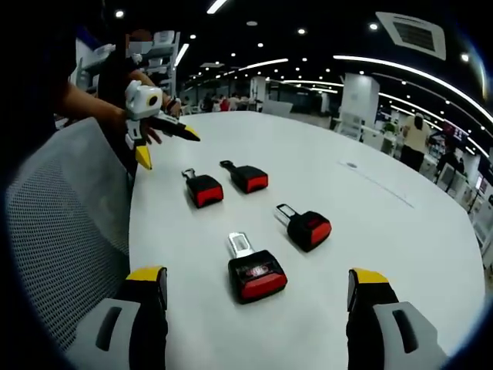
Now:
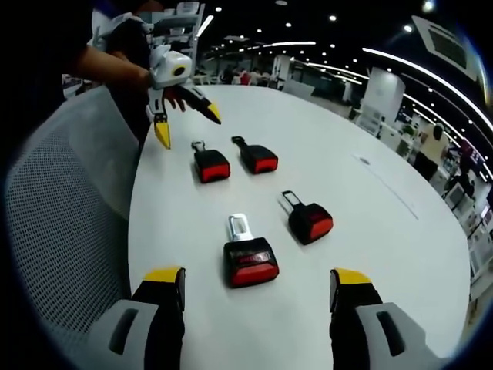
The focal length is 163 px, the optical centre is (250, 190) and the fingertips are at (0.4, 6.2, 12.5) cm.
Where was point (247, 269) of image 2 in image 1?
[255, 281]
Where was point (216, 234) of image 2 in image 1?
[218, 254]
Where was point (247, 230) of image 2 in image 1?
[249, 246]
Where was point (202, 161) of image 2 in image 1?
[195, 186]
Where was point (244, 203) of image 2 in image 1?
[241, 222]
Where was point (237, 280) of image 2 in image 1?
[247, 294]
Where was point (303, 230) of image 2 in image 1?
[303, 237]
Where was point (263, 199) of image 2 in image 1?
[259, 215]
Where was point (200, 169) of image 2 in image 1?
[194, 194]
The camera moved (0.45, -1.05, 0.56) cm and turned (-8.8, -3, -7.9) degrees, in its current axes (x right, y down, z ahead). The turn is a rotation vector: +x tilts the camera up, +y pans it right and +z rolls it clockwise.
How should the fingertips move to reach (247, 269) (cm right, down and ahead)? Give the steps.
In image 1: (255, 281)
Lens distortion: too large to triangulate
Estimated depth ≈ 13.9 cm
Right of the camera ≈ -0.3 cm
Down from the camera ≈ 7.3 cm
From the fingertips = (right, down, depth) - fingertips = (-0.3, 7.3, 13.9) - (0.4, 6.2, 12.5) = (-0.7, 1.1, 1.4) cm
Between the fingers? maybe
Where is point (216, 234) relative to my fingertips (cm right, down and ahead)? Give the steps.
In image 1: (218, 254)
Lens distortion: too large to triangulate
Estimated depth ≈ 19.2 cm
Right of the camera ≈ -4.2 cm
Down from the camera ≈ 5.4 cm
From the fingertips = (right, down, depth) - fingertips = (-4.2, 5.4, 19.2) - (0.4, 6.2, 12.5) = (-4.6, -0.8, 6.7) cm
Between the fingers? no
